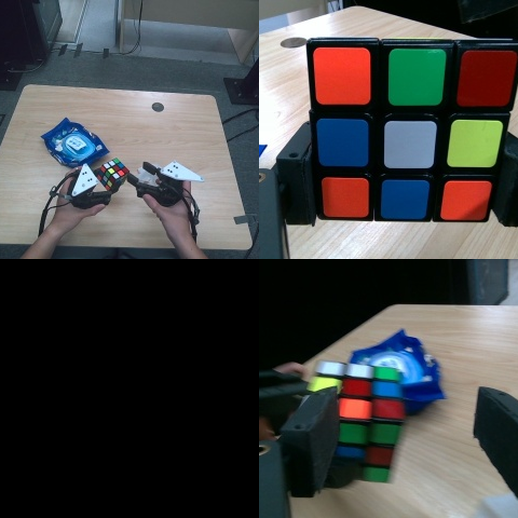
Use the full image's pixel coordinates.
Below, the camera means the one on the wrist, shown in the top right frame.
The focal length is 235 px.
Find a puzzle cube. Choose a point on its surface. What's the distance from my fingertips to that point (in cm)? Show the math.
Where the fingertips would meet: at (392, 145), depth ≈ 11.4 cm
Puzzle cube: at (411, 130), depth ≈ 7.3 cm
Ahead = object depth - fingertip depth = 7.3 - 11.4 = -4.1 cm
Right of the fingertips ≈ 0.2 cm
Down from the fingertips ≈ -0.7 cm
Straight-line distance = √(ahead² + right² + down²) = √((-4.1)² + 0.2² + (-0.7)²) = 4.2 cm
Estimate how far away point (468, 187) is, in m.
0.078
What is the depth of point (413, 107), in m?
0.071
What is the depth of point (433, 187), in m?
0.079
